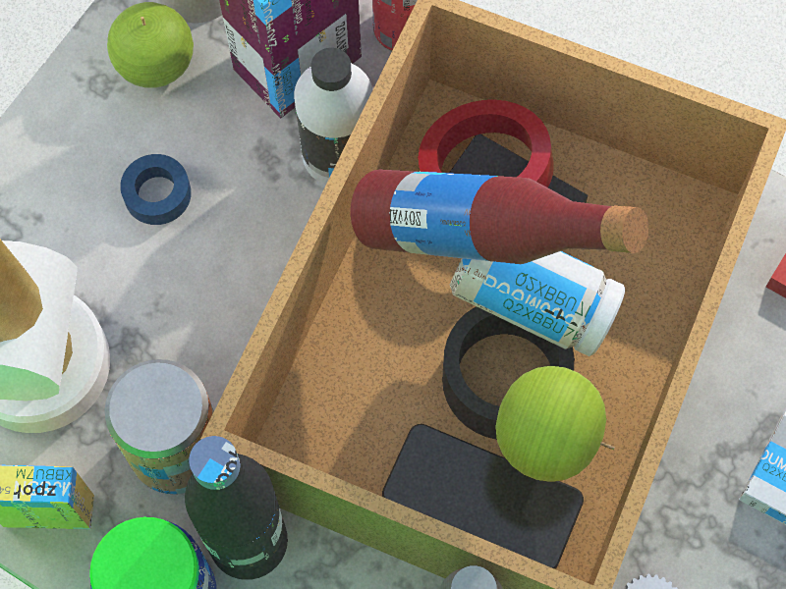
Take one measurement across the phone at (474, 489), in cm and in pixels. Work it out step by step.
Physical size: about 14.3 cm
Edge pixels: (397, 457), (571, 530)
Apparent size = sqrt((571 - 397)^2 + (530 - 457)^2) = 189 px
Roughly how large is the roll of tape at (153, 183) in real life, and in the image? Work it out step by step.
Physical size: about 5.8 cm
Edge pixels: (145, 156), (166, 222)
Apparent size = sqrt((166 - 145)^2 + (222 - 156)^2) = 69 px
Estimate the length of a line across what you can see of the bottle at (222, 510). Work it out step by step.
Physical size: about 5.7 cm
Edge pixels: (192, 521), (274, 493)
Apparent size = sqrt((274 - 192)^2 + (521 - 493)^2) = 87 px
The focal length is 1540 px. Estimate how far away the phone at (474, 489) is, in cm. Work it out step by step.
Distance = focal length * physical size / apparent size = 1540 * 14.3 / 189 = 116.5 cm
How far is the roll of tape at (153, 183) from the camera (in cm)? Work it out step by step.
Distance = focal length * physical size / apparent size = 1540 * 5.8 / 69 = 129.4 cm
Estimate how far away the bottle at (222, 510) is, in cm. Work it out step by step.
Distance = focal length * physical size / apparent size = 1540 * 5.7 / 87 = 100.9 cm
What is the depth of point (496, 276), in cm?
112.1
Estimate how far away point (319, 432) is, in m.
1.199
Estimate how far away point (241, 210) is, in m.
1.273
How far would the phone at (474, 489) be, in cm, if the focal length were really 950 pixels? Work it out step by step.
Distance = focal length * physical size / apparent size = 950 * 14.3 / 189 = 71.9 cm
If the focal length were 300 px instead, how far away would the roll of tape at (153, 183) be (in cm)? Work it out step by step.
Distance = focal length * physical size / apparent size = 300 * 5.8 / 69 = 25.2 cm
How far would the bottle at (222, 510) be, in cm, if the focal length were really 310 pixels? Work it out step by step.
Distance = focal length * physical size / apparent size = 310 * 5.7 / 87 = 20.3 cm
